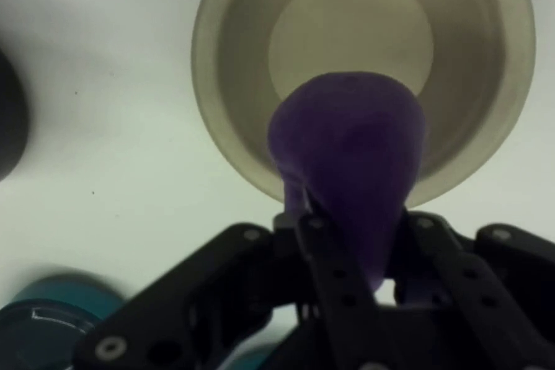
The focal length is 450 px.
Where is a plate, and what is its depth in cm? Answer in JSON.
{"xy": [352, 17], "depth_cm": 23.8}
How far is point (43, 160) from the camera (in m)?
0.290
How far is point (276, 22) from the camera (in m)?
0.243
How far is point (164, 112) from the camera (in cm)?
26.9
